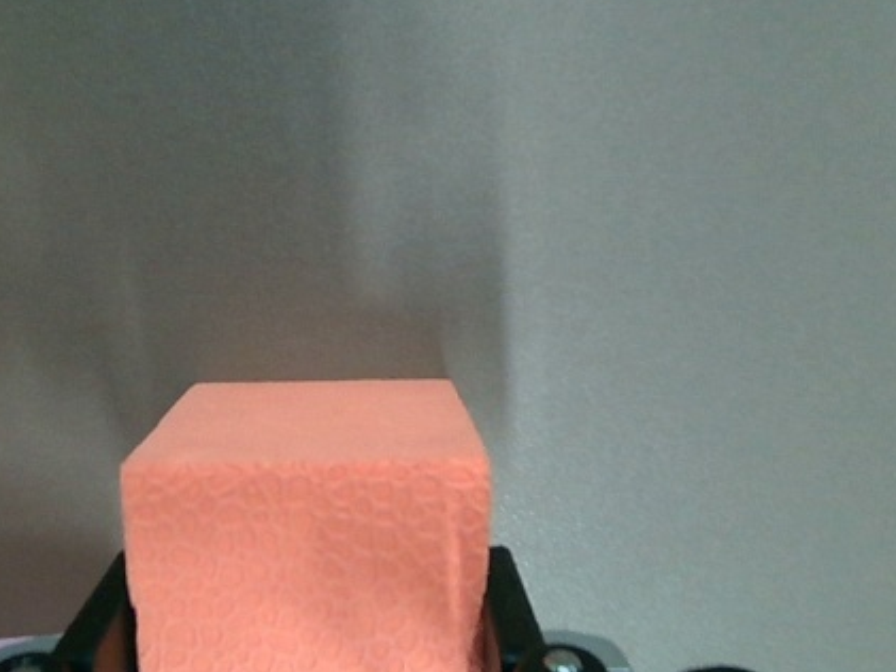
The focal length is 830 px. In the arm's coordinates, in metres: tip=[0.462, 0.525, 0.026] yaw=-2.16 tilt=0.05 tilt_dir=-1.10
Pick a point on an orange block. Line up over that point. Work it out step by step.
Orange block: at (305, 575)
Spot straight below the gripper: (314, 579)
Offset right in the picture ≈ 0.000 m
Offset up in the picture ≈ 0.017 m
Picture right, in the arm's axes = (cos(yaw), sin(yaw)) = (cos(-2.16), sin(-2.16)) = (-0.556, -0.831)
Picture up, in the arm's axes = (-sin(yaw), cos(yaw)) = (0.831, -0.556)
Move = offset right * picture right + offset up * picture up = 0.000 * (-0.556, -0.831) + 0.017 * (0.831, -0.556) = (0.014, -0.009) m
Goal = tip + move = (0.462, 0.525) + (0.014, -0.009) = (0.476, 0.516) m
Distance to move = sqrt(0.014^2 + (-0.009)^2) = 0.017 m
Lined up before the move (within 0.02 m)? 0.017 < 0.02, so yes
